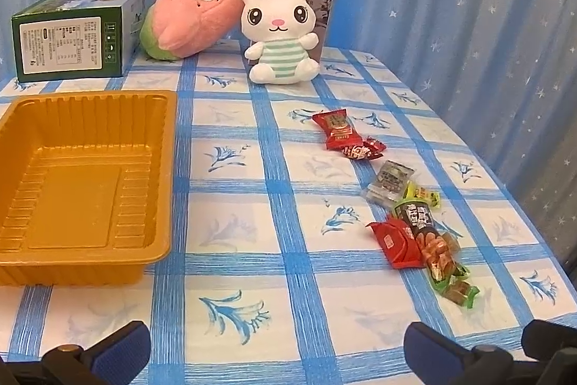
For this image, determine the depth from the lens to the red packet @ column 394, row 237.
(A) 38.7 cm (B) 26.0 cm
A

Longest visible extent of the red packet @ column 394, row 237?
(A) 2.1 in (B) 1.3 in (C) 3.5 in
A

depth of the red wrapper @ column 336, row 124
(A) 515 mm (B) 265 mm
A

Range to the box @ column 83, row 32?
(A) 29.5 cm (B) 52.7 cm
B

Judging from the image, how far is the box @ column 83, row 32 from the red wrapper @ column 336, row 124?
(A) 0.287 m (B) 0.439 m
B

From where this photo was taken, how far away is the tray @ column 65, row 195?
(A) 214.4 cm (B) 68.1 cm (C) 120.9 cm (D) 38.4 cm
D

